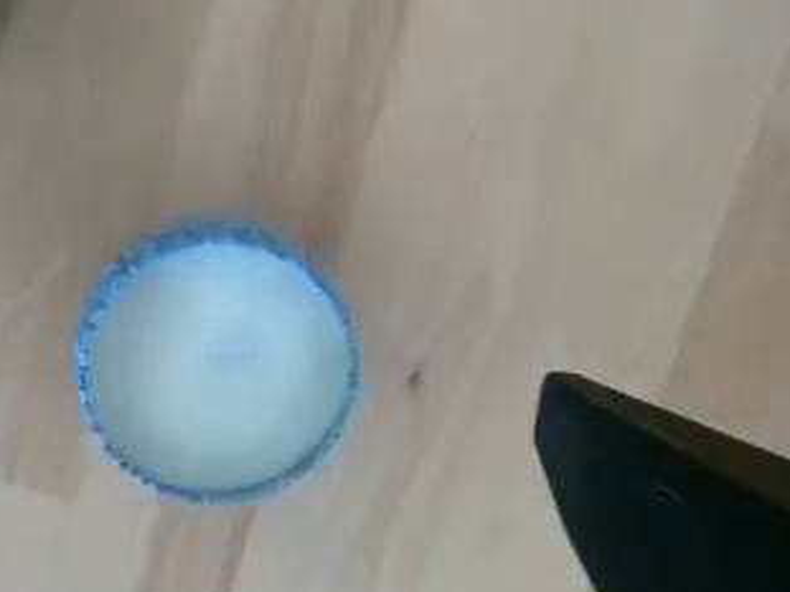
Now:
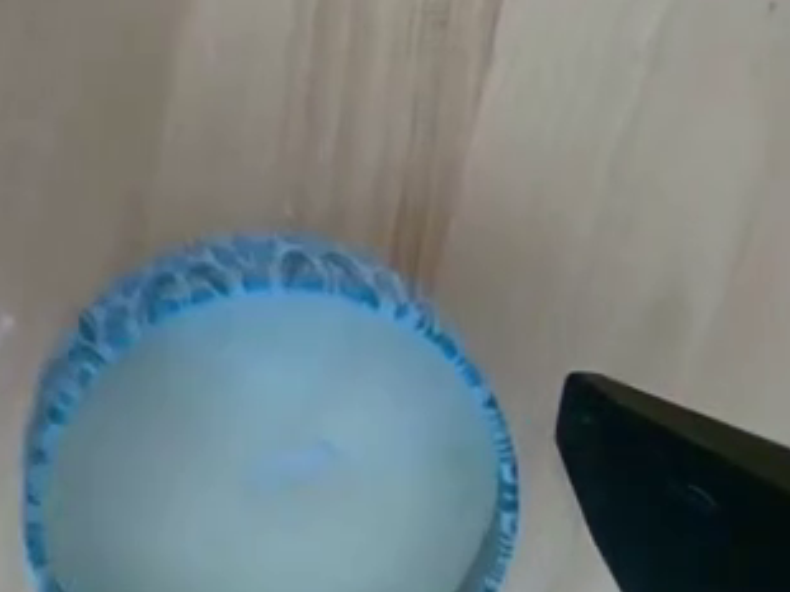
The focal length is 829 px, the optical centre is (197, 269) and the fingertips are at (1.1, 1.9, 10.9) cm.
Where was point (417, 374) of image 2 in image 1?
[306, 302]
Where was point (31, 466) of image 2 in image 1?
[85, 332]
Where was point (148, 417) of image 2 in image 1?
[152, 311]
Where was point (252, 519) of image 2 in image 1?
[206, 380]
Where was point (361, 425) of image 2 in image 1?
[272, 331]
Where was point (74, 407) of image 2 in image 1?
[114, 301]
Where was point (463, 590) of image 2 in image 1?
[325, 436]
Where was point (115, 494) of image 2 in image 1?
[129, 353]
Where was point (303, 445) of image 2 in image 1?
[238, 338]
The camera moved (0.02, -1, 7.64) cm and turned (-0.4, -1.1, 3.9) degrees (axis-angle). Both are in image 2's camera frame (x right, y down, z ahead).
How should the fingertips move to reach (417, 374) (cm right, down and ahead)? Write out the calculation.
Match in image 1: (306, 302)
Lens distortion: small
Without the rotation = (306, 302) rotated by (0.4, 1.1, -3.9) degrees = (324, 288)
Shift in x = 324 - 417 = -93 px
Pixels from centre = 324 - 197 = 127 px
Depth = (focal length × move right - pixels from centre × move ahead) / shift = (829 × 0.02 - 127 × 7.64) / (-93) = (16.58 - 970.28) / (-93) = -953.7 / (-93) = 10.3 cm
Right of the camera = (x - centre x) × depth / focal length = (417 - 197) × 10.3 / 829 = 2.7 cm
Down from the camera = (y - centre y) × depth / focal length = (374 - 269) × 10.3 / 829 = 1.3 cm
Offset = (right, down, depth) - fingertips = (2.7, 1.3, 10.3) - (1.1, 1.9, 10.9) = (1.6, -0.6, -0.6) cm
Between the fingers? yes
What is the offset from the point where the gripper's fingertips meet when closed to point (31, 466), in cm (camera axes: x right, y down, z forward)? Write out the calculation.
Match in image 1: (85, 332)
Lens distortion: small
Without the rotation = (85, 332) rotated by (0.4, 1.1, -3.9) degrees = (106, 333)
Shift in y = 333 - 466 = -133 px
Pixels from centre = 333 - 269 = 64 px
Depth = (focal length × move down - pixels from centre × move ahead) / shift = (829 × (-1) - 64 × 7.64) / (-133) = (-829 - 488.96) / (-133) = -1317.96 / (-133) = 9.9 cm
Right of the camera = (x - centre x) × depth / focal length = (31 - 197) × 9.9 / 829 = -2.0 cm
Down from the camera = (y - centre y) × depth / focal length = (466 - 269) × 9.9 / 829 = 2.4 cm
Offset = (right, down, depth) - fingertips = (-2.0, 2.4, 9.9) - (1.1, 1.9, 10.9) = (-3.1, 0.5, -1.0) cm
Between the fingers? maybe
